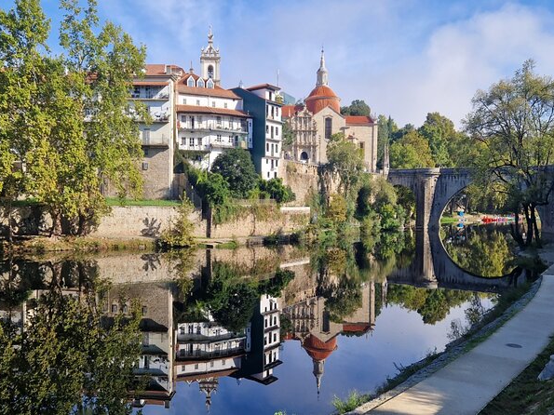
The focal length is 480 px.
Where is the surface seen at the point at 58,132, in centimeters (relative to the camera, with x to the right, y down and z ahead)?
(-1459, -500, 3220)

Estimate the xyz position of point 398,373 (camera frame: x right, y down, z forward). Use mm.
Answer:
(3291, 4483, 12844)

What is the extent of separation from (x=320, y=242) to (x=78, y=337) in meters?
35.9

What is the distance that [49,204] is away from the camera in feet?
109

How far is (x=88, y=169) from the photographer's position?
32536 millimetres

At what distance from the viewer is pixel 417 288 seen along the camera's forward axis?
27052mm

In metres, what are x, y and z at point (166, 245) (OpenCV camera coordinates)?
(-8.99, 3.06, 39.03)

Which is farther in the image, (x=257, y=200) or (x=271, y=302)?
(x=257, y=200)

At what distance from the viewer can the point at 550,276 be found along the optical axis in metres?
20.4

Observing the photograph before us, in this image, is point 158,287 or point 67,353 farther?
point 158,287

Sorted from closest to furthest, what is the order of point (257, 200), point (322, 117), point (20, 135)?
point (20, 135), point (257, 200), point (322, 117)

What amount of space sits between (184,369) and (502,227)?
2703 inches

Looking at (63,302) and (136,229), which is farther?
(136,229)

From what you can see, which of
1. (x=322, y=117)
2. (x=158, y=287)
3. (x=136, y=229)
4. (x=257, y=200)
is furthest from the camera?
(x=322, y=117)

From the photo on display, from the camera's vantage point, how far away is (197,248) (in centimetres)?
3992

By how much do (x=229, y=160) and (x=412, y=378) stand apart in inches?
1534

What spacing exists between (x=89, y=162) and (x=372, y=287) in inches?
820

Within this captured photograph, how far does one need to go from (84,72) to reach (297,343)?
2691 cm

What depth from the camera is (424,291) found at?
26.3 meters

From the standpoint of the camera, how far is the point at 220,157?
48.2 meters

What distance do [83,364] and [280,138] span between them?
147 feet

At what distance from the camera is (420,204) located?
68236 millimetres

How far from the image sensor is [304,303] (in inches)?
909
